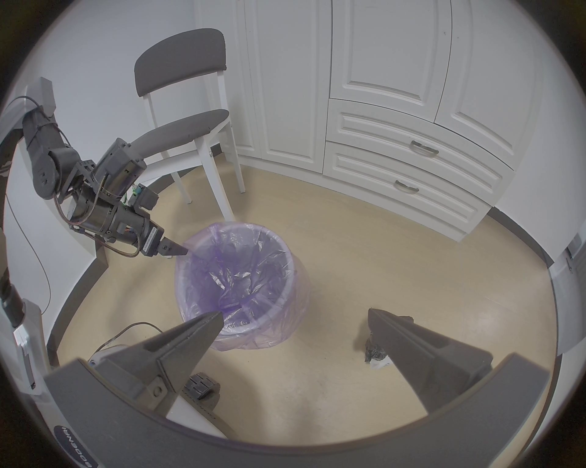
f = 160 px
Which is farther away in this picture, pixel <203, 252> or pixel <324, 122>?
Pixel <324, 122>.
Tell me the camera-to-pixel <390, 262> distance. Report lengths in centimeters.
About 53.5 cm.
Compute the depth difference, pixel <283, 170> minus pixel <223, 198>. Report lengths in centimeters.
About 48.4 cm.
